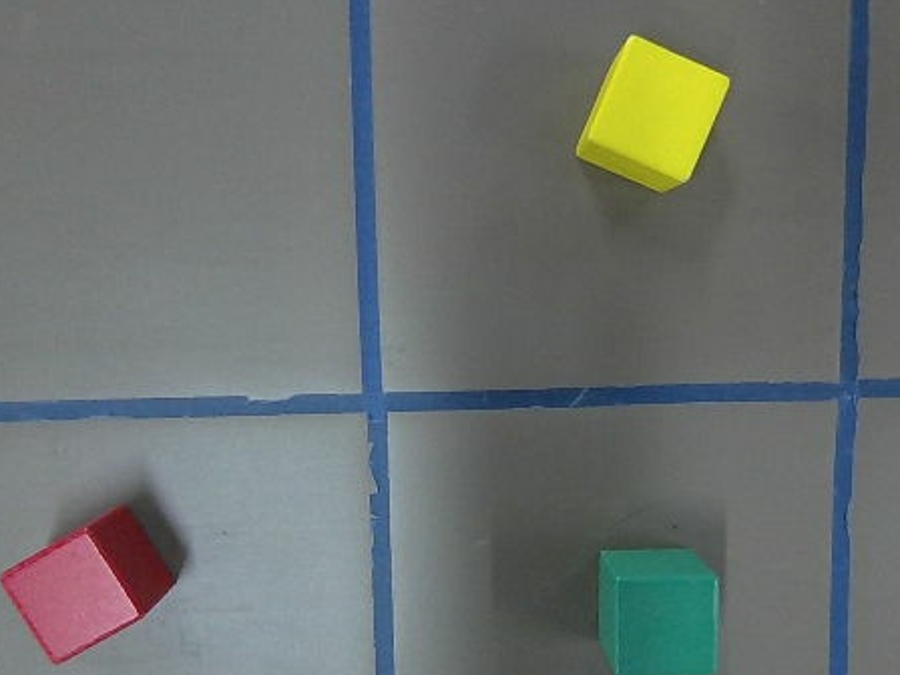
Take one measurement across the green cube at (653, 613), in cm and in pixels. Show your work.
True size ≈ 5.7 cm
Opposite edges: (599, 613), (718, 613)
Size in the image = 718 − 599 = 119 px
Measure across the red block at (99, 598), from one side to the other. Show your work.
True size ≈ 4.8 cm
Opposite edges: (65, 539), (118, 631)
Size in the image = √((118 − 65)² + (631 − 539)²) = 106 px
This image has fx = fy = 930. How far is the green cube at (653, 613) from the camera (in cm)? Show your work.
Depth = focal length × true size / size in the image = 930 × 5.7 / 119 = 44.5 cm
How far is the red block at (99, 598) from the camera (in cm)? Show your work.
Depth = focal length × true size / size in the image = 930 × 4.8 / 106 = 42.1 cm
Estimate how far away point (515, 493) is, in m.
0.48
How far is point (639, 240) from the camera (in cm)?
46.6
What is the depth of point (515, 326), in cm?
46.8
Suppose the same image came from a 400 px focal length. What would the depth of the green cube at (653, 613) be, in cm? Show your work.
Depth = focal length × true size / size in the image = 400 × 5.7 / 119 = 19.2 cm
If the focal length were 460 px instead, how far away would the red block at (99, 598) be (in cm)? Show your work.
Depth = focal length × true size / size in the image = 460 × 4.8 / 106 = 20.8 cm
